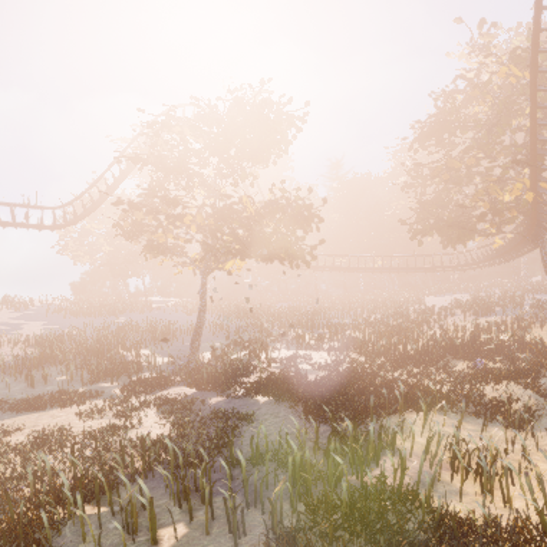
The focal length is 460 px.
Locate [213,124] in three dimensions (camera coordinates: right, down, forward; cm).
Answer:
(-323, -816, 2579)

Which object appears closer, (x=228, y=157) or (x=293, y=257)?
(x=228, y=157)

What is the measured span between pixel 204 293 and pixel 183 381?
5.37 meters

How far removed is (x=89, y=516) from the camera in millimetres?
9887

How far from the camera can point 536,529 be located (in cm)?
715

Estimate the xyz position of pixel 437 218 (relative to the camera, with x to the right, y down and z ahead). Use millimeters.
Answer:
(12374, -4057, 34138)

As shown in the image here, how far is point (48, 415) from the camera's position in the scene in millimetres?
19196

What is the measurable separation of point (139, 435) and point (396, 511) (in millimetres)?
10009

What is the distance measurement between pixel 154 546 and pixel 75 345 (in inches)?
993

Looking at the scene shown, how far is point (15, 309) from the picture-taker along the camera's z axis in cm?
5029

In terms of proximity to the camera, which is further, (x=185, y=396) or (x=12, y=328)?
(x=12, y=328)

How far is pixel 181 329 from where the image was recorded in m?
36.5

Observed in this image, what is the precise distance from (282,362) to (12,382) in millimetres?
14412

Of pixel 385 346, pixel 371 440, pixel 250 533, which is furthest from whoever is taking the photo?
pixel 385 346

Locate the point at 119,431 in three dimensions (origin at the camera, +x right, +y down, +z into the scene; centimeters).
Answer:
(-528, 550, 1599)

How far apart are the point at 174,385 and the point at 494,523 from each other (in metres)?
17.0

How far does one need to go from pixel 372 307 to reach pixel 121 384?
102ft

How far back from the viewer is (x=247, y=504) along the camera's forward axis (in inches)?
362

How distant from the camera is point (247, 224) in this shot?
24.1 metres

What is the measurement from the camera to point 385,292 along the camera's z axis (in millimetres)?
68204

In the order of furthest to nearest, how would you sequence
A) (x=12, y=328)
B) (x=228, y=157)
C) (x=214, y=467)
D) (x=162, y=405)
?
1. (x=12, y=328)
2. (x=228, y=157)
3. (x=162, y=405)
4. (x=214, y=467)

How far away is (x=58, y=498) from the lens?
1071 centimetres

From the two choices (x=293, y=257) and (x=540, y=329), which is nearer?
(x=293, y=257)
